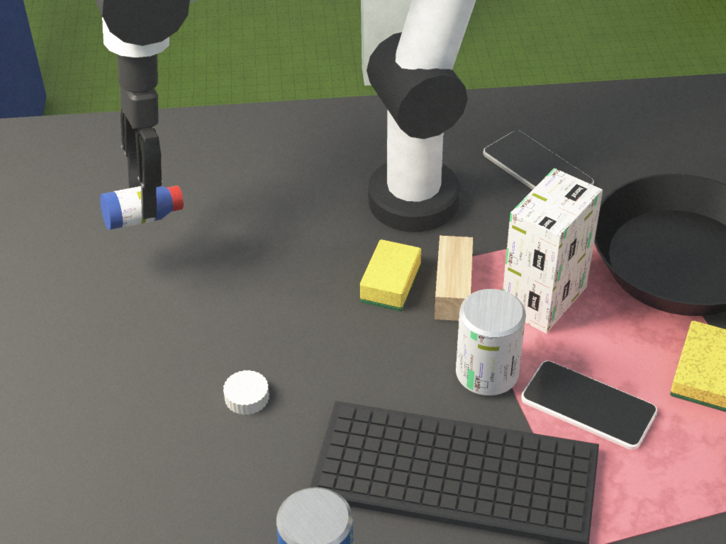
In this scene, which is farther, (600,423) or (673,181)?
(673,181)

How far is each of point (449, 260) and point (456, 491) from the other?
33.0cm

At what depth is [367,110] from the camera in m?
1.81

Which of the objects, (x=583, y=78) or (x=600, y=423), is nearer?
(x=600, y=423)

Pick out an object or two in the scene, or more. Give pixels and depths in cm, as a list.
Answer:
- phone (590, 404): 141.0 cm
- box (551, 246): 140.0 cm

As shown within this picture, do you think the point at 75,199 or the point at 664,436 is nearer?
the point at 664,436

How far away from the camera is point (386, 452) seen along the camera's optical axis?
1356 millimetres

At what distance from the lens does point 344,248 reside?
161.0 centimetres

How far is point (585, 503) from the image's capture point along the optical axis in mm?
1309

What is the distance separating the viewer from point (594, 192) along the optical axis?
1431mm

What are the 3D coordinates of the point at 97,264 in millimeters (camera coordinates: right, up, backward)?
(-344, 10, -1595)

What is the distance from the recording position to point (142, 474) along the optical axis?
4.470 feet

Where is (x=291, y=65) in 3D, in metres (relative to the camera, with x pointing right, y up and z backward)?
(-0.176, 0.504, -3.004)

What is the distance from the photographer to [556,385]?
1431 millimetres

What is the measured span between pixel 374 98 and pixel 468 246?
0.38 m

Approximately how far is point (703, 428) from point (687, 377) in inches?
2.37

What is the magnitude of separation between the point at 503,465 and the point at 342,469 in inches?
6.93

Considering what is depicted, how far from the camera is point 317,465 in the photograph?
1.35 metres
